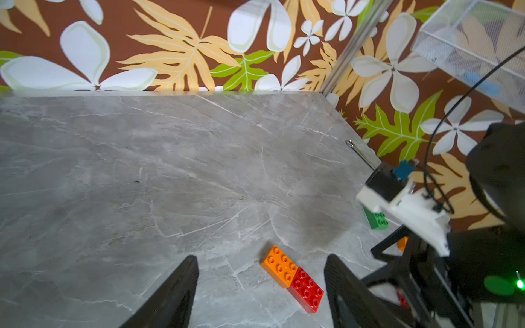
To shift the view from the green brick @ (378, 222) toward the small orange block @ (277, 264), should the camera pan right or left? left
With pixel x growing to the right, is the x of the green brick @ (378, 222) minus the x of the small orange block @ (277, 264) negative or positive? positive
